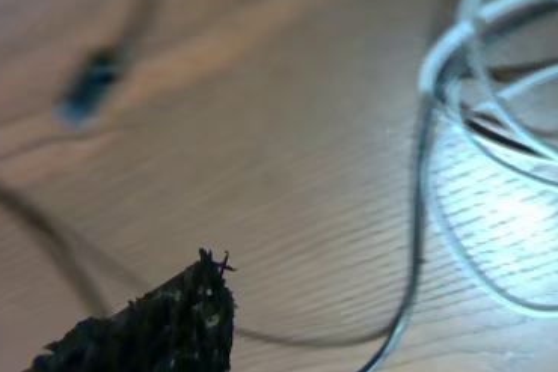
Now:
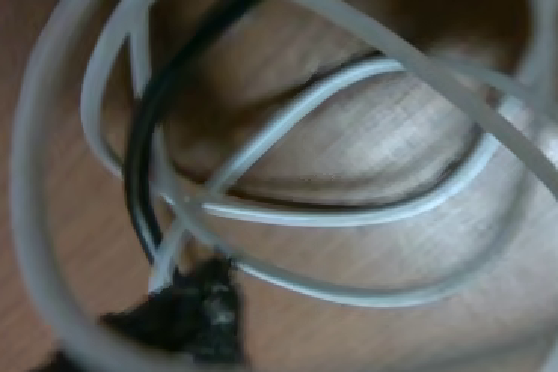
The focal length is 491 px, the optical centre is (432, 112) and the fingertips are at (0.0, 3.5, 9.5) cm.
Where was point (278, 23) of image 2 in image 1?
[539, 27]
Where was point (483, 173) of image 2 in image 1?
out of view
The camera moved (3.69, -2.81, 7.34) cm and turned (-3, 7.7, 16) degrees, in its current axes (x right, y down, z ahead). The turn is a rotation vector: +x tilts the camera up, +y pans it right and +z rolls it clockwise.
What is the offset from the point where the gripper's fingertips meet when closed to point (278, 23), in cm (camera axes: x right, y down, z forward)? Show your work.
Same point in image 1: (539, 27)
Lens distortion: small
With the camera's turn undone = (539, 27) rotated by (3, -7.7, -16) degrees = (442, -15)
Shift in x = 442 − 278 = 164 px
Pixels from centre = 442 − 432 = 10 px
Depth = (focal length × move right − pixels from centre × move ahead) ÷ shift = (491 × 3.69 − 10 × 7.34) ÷ 164 = (1811.79 − 73.4) ÷ 164 = 1738.39 ÷ 164 = 10.6 cm
Right of the camera = (x − centre x) × depth ÷ focal length = (278 − 432) × 10.6 ÷ 491 = -3.3 cm
Down from the camera = (y − centre y) × depth ÷ focal length = (23 − 112) × 10.6 ÷ 491 = -1.9 cm
Offset = (right, down, depth) − fingertips = (-3.3, -1.9, 10.6) − (0.0, 3.5, 9.5) = (-3.3, -5.4, 1.1) cm
Would closing now pinch that exact spot? no
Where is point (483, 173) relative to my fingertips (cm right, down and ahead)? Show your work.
Same point in image 1: out of view, so can't triangulate
Depth by eye ≈ 12.3 cm
Right of the camera = (x − centre x) × depth ÷ focal length = (483 − 432) × 12.3 ÷ 491 = 1.3 cm
Down from the camera = (y − centre y) × depth ÷ focal length = (173 − 112) × 12.3 ÷ 491 = 1.5 cm
Offset = (right, down, depth) − fingertips = (1.3, 1.5, 12.3) − (0.0, 3.5, 9.5) = (1.3, -2.0, 2.8) cm
Would closing now pinch that exact spot? no
